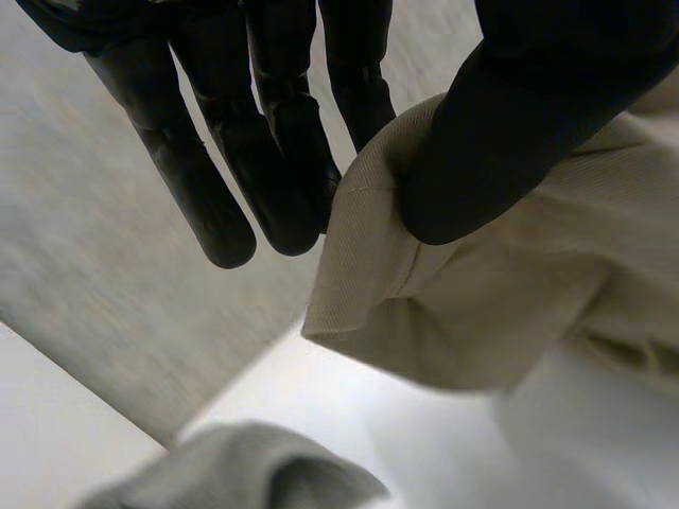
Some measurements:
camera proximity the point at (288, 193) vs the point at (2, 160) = point at (288, 193)
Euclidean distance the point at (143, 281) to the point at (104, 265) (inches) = 2.3
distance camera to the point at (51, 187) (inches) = 22.2
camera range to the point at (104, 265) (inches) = 23.6
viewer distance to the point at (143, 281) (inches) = 24.3
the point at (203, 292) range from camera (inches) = 25.2
